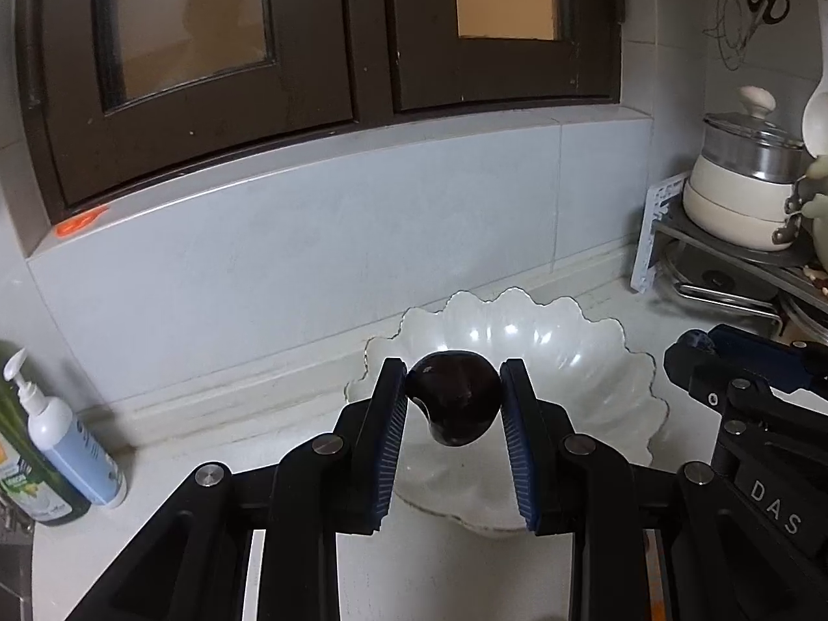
Tell me if the dark cherry would slide into a 6.1 centimeters opening without touching the sides. True or false?
true
